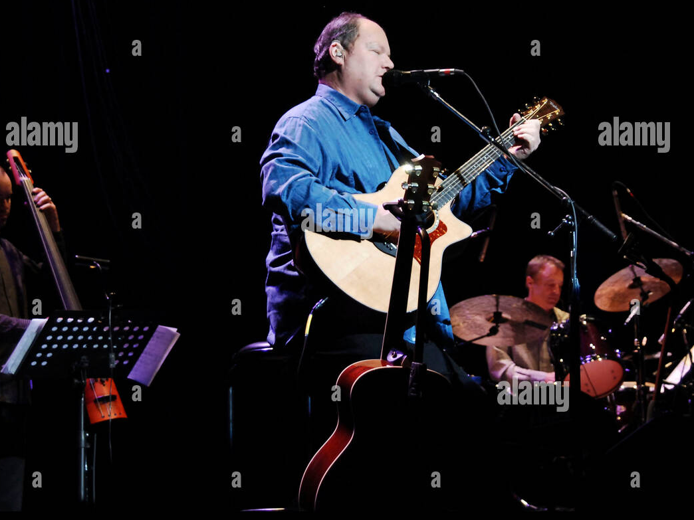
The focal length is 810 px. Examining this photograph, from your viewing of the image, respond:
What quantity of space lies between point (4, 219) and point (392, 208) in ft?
8.40

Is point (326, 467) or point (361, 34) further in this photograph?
point (361, 34)

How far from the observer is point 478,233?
3.77 m

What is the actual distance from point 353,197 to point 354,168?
0.24 meters

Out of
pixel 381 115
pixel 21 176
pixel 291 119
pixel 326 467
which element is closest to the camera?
pixel 326 467

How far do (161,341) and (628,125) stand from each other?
11.4 feet

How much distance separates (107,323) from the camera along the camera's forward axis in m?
3.59

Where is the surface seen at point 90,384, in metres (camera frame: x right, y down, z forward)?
(-1.28, 0.62, 4.03)

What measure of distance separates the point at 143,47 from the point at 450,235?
2.64 meters

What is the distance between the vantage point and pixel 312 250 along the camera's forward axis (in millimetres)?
2741

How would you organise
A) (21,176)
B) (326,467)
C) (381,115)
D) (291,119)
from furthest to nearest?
1. (381,115)
2. (21,176)
3. (291,119)
4. (326,467)

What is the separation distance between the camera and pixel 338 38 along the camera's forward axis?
10.7ft

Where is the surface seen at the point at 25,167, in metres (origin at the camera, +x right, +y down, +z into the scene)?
(-1.69, -0.49, 4.21)

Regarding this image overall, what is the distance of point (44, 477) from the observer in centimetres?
445

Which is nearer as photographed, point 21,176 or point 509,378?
point 21,176

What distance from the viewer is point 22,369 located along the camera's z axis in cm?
349

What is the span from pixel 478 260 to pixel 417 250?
6.59 ft

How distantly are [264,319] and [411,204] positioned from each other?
2572 mm

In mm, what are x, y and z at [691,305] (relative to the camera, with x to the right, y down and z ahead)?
(2241, 298, 5285)

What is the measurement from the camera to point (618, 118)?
557 centimetres

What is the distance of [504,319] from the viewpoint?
210 inches

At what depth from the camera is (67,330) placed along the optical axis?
352cm
